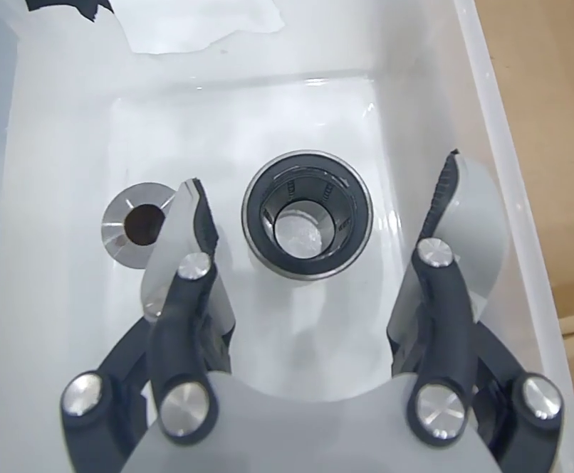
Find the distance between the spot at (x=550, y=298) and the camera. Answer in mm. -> Maybe 100 millimeters.
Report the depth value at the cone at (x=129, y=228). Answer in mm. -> 159 millimeters from the camera.
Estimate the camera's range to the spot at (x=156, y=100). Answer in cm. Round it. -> Close to 21 centimeters.
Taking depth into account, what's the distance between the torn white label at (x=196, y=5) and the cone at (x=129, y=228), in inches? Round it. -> About 4 inches apart.
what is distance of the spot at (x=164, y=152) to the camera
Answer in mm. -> Estimated at 212 millimeters.
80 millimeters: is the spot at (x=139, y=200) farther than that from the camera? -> Yep
